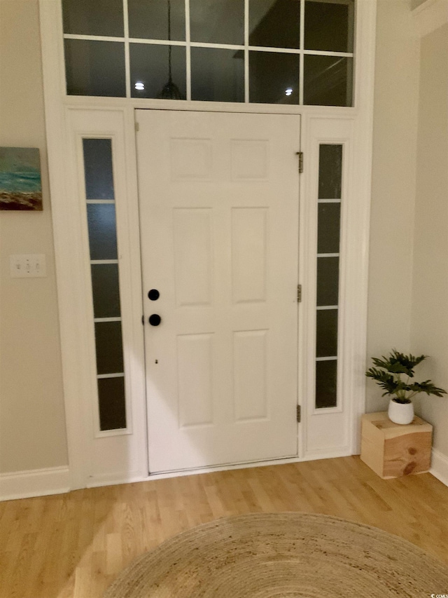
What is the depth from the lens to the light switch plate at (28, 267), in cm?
249.6
